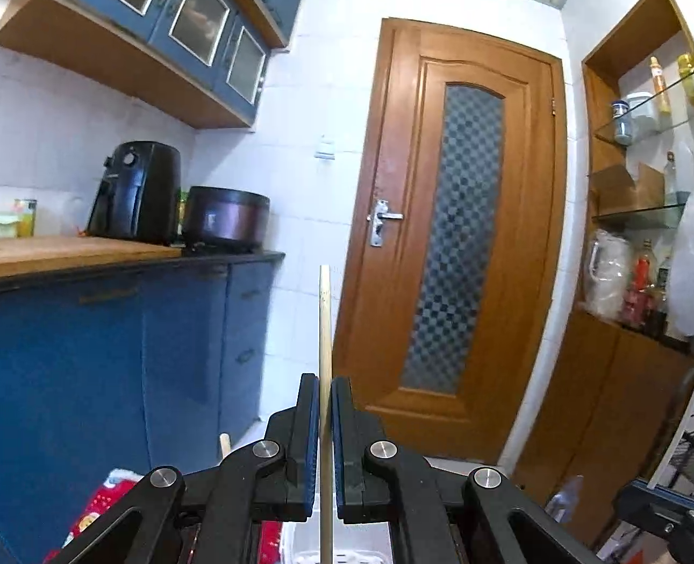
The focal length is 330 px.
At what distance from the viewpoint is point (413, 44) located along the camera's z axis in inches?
45.72

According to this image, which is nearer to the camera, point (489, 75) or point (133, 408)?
point (133, 408)

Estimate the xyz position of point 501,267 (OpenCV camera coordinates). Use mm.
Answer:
(617, -62, 1223)

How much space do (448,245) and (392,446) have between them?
4.074ft

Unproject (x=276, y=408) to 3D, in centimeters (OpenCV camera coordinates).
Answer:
(-32.1, 58.0, 141.8)

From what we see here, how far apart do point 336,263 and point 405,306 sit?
0.32 metres

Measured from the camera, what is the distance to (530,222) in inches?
46.80

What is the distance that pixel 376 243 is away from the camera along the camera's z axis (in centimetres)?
126.6

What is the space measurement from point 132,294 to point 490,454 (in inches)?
59.80

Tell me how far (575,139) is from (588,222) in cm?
41.2

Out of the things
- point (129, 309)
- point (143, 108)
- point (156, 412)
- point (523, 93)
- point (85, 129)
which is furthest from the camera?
point (523, 93)

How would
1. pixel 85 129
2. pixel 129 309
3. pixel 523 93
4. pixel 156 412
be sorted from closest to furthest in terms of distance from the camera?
pixel 129 309 < pixel 156 412 < pixel 85 129 < pixel 523 93

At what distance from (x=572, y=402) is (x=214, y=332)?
47.42 inches

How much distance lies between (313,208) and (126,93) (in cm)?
87.6

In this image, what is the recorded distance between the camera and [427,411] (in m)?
1.31

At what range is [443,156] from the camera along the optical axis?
1.21 metres

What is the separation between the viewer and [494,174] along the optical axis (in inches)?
47.01

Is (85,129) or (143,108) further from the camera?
(143,108)

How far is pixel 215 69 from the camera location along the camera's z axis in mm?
900

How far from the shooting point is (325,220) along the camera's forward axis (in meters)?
1.31

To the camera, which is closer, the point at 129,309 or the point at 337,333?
the point at 129,309

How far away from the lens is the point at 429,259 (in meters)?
1.26

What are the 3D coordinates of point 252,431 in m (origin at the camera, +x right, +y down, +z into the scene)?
(-0.414, 0.664, 1.331)
